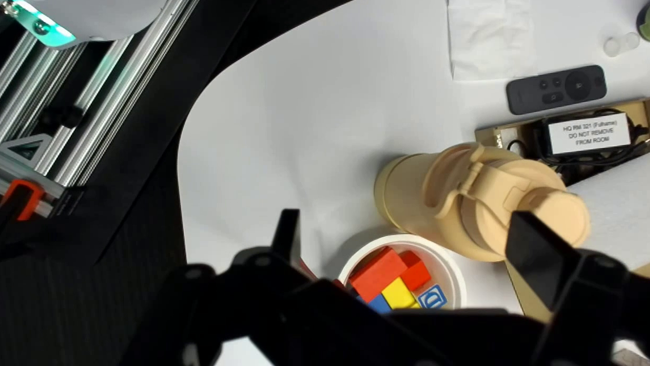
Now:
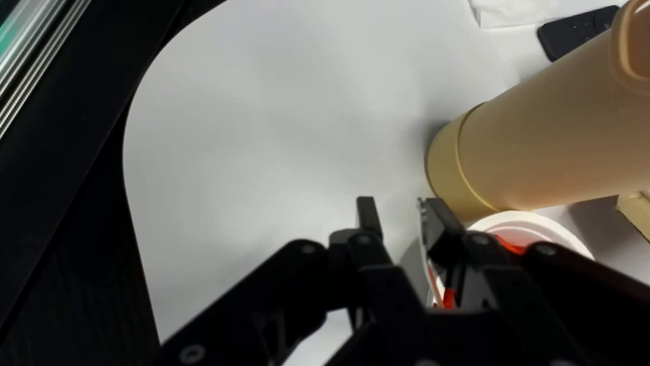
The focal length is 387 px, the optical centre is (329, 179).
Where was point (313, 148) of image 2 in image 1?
[296, 164]
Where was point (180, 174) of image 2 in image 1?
[208, 171]
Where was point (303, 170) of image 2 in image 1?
[286, 178]
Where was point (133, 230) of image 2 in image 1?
[178, 200]
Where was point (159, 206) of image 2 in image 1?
[194, 189]
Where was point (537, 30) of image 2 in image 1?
[507, 84]
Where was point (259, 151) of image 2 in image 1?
[259, 162]
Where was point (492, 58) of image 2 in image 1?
[456, 107]
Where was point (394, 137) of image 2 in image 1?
[356, 162]
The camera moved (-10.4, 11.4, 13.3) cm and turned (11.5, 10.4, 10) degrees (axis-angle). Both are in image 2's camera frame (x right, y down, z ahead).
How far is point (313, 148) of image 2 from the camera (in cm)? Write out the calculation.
Match in image 1: (296, 164)
Lens distortion: small
With the camera's turn undone = (296, 164) rotated by (-11.5, -10.4, -10) degrees = (227, 256)
Parallax in y = 256 - 148 = 108 px
Pixels from centre = 256 - 179 = 77 px
Depth = (focal length × move down - pixels from centre × move ahead) / parallax = (387 × 11.4 - 77 × 13.3) / 108 = (4411.8 - 1024.1) / 108 = 3387.7 / 108 = 31.4 cm
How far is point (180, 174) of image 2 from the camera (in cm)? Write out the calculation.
Match in image 1: (208, 171)
Lens distortion: small
With the camera's turn undone = (208, 171) rotated by (-11.5, -10.4, -10) degrees = (129, 282)
Parallax in y = 282 - 174 = 108 px
Pixels from centre = 282 - 179 = 103 px
Depth = (focal length × move down - pixels from centre × move ahead) / parallax = (387 × 11.4 - 103 × 13.3) / 108 = (4411.8 - 1369.9) / 108 = 3041.9 / 108 = 28.2 cm
